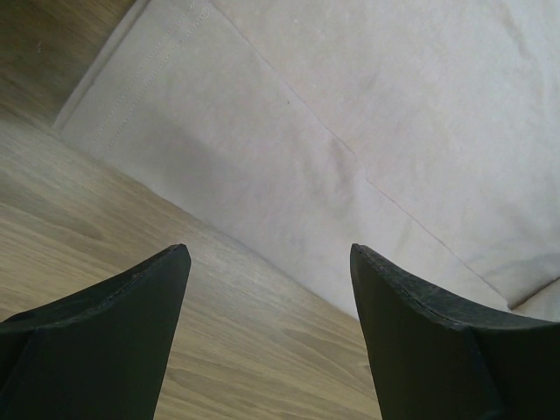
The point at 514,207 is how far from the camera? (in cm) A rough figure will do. 30cm
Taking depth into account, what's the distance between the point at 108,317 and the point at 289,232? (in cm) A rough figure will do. 17cm
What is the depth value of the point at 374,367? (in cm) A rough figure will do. 12cm
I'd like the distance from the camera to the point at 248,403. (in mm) 282mm
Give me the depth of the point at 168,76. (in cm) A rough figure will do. 19cm
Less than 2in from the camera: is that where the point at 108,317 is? No
